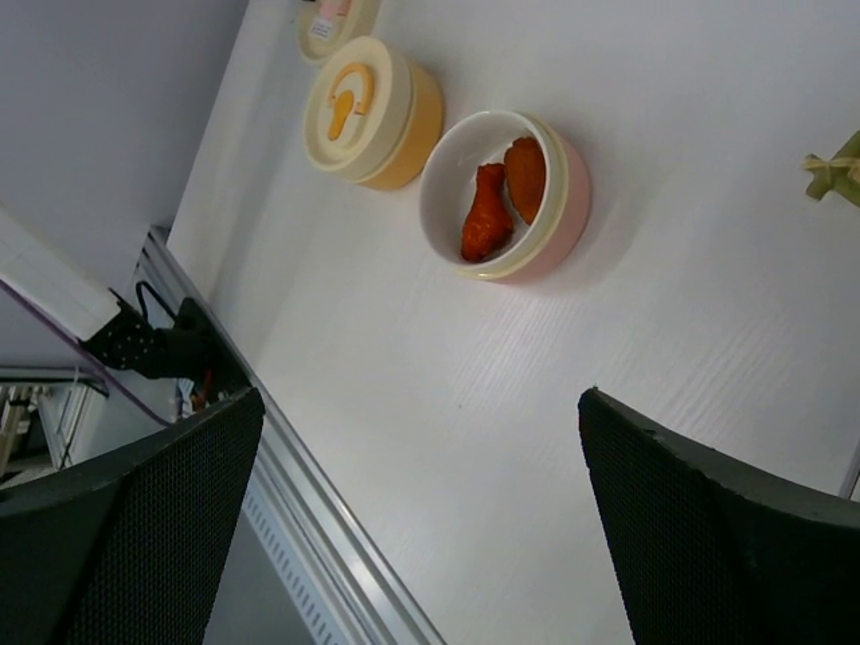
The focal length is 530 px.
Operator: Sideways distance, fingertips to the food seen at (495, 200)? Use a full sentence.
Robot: In the left-right direction, the food seen at (495, 200) is displaced from the claw by 5.0 cm to the right.
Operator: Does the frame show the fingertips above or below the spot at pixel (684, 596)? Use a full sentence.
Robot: The fingertips appear above the spot at pixel (684, 596) in the frame.
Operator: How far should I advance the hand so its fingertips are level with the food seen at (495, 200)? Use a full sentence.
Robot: Along the gripper's pointing direction, the food seen at (495, 200) lies ahead of the fingertips by 22.4 cm.
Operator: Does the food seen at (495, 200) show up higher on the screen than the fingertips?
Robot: Yes.
